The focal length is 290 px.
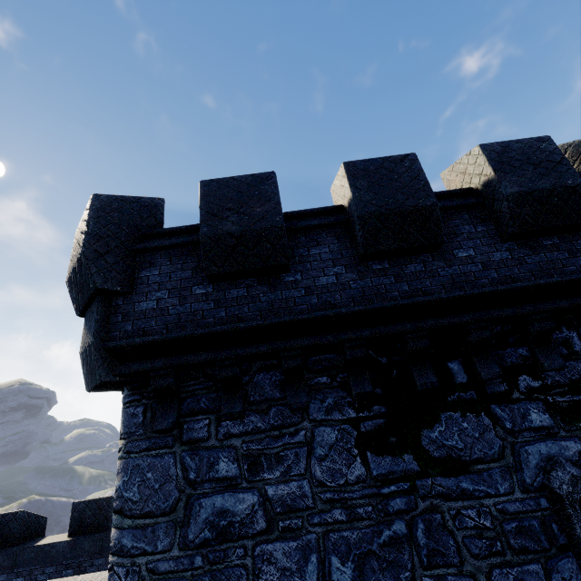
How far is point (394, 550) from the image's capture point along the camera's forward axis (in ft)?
12.4

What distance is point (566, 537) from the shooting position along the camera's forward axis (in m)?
3.77

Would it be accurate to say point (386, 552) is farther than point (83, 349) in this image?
No

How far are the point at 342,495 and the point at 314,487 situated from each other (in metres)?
0.40

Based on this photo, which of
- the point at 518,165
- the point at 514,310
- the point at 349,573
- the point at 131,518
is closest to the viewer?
the point at 349,573

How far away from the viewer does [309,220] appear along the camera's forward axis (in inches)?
210

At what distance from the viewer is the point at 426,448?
423 centimetres

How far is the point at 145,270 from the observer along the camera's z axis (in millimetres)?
5008

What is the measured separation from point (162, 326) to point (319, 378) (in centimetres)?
261

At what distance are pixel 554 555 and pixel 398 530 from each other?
195cm

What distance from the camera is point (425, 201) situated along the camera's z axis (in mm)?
4766

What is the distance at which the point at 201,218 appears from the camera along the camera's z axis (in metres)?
4.77

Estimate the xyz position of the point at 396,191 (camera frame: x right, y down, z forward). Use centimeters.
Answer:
(177, -167, 487)

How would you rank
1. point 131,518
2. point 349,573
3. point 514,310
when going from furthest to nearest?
point 514,310
point 131,518
point 349,573

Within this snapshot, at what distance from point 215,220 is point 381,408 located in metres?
3.97

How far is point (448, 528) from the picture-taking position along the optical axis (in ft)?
12.6

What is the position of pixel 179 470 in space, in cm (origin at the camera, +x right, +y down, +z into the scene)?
(-161, 261, 421)

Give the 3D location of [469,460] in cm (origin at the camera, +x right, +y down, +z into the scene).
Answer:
(256, 243, 415)

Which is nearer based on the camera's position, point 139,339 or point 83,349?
point 139,339

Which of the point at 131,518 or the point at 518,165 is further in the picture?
the point at 518,165

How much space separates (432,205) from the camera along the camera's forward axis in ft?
15.6

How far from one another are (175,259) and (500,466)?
5.91m

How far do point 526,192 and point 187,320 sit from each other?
19.5ft
